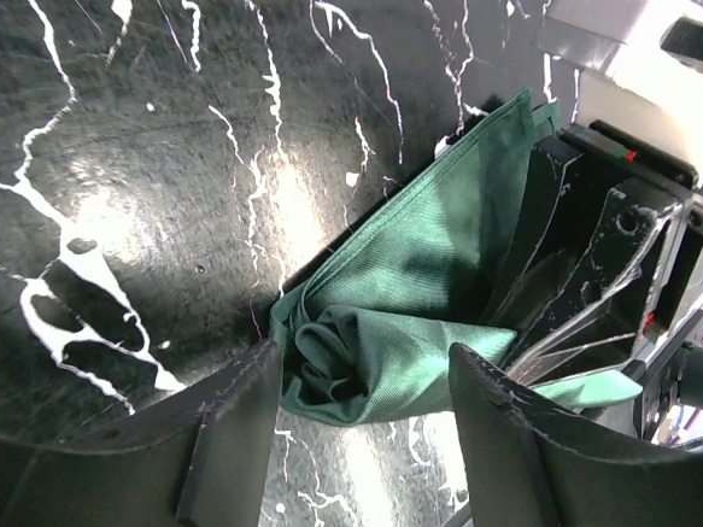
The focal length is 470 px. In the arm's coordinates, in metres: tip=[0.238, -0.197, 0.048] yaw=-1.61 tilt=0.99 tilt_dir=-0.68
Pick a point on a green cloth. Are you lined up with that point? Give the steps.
Green cloth: at (365, 332)
Spot straight below the gripper: (313, 338)
Error right in the image ≈ 0.014 m
Error up in the image ≈ 0.003 m
Image right, in the arm's axes = (cos(yaw), sin(yaw)) = (cos(-1.61), sin(-1.61)) = (-0.039, -0.999)
Image up, in the arm's axes = (-sin(yaw), cos(yaw)) = (0.999, -0.039)
Move = error right × image right + error up × image up = 0.014 × (-0.039, -0.999) + 0.003 × (0.999, -0.039) = (0.002, -0.014) m
New position = tip + move = (0.238, -0.197) + (0.002, -0.014) = (0.240, -0.211) m
Distance to move = √(0.002² + (-0.014)²) = 0.014 m
Lined up (within 0.02 m)? 0.014 < 0.02, so yes
